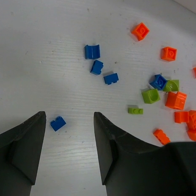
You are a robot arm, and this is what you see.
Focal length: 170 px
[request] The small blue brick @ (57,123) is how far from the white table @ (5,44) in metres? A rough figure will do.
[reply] approximately 0.10 m
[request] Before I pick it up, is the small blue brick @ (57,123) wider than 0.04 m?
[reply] no
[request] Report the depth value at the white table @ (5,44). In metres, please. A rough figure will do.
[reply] approximately 0.18 m
